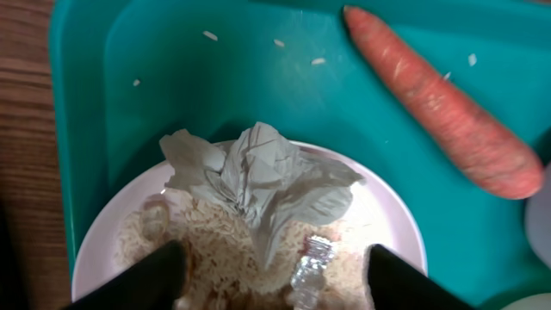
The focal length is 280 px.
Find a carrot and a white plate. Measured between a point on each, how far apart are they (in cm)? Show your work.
Carrot: at (491, 155), depth ≈ 13.2 cm
White plate: at (380, 205), depth ≈ 14.9 cm
Difference in the image plane ≈ 5.4 cm
Depth difference = 14.9 − 13.2 = 1.7 cm
Total distance = √(difference in the image plane² + depth difference²) = √(5.4² + 1.7²) = 5.7 cm
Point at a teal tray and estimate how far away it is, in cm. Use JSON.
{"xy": [228, 83], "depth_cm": 13.4}
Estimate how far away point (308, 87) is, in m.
0.139
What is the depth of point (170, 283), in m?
0.082
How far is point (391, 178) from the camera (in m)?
0.159
